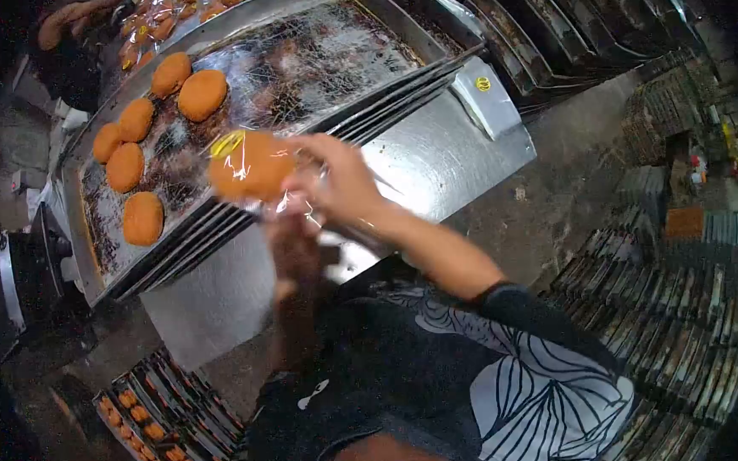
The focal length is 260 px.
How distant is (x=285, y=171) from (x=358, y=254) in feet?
1.11

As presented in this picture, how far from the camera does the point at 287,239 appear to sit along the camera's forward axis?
0.855 ft

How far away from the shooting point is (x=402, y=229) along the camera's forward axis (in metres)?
0.30

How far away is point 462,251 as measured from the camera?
328 mm

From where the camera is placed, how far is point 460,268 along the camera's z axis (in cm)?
32.4

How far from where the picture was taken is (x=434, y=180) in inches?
23.07

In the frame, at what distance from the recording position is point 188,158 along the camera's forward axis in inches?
14.17

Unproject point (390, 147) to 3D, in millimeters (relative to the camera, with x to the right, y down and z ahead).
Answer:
(48, -191, 579)

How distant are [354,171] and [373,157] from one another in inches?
13.28

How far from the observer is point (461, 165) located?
0.59m

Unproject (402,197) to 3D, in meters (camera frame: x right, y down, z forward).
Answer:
(0.075, -0.074, 0.588)

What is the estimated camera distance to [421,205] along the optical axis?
0.59m

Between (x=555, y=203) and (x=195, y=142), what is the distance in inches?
74.60

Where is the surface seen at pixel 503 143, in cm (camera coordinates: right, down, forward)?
(35.5, -23.3, 60.0)

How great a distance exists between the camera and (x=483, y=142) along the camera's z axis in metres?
0.59
